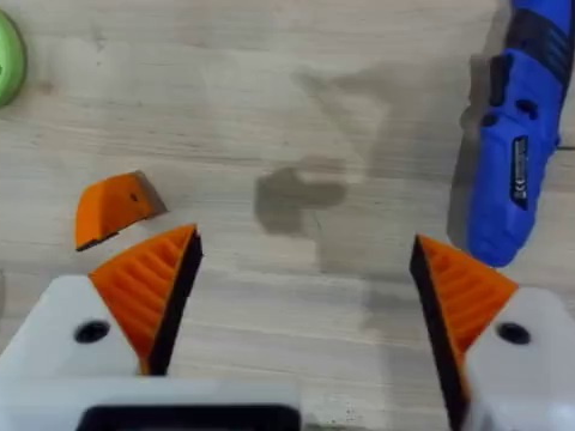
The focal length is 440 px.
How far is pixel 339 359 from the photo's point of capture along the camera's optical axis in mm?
392

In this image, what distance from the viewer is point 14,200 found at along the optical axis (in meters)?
0.388

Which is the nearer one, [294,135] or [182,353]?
[294,135]

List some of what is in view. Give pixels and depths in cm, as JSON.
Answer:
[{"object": "blue screwdriver", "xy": [516, 144], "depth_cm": 29.9}]

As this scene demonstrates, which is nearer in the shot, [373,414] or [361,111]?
[361,111]

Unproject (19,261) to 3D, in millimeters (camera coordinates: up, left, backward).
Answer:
(-42, 243, -401)

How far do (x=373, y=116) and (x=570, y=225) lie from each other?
0.181 m

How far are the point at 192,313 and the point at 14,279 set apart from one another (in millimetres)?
167

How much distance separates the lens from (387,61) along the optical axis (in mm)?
334

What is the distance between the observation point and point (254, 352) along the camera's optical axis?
1.308 ft

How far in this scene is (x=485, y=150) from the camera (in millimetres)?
310

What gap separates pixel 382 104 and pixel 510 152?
0.100 meters

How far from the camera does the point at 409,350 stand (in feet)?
1.259

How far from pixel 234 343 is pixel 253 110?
206 millimetres

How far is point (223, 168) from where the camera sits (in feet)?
1.196

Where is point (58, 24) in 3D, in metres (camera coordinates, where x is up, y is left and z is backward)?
(0.154, 0.184, -0.351)

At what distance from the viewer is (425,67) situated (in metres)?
0.332

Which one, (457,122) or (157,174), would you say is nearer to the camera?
(457,122)
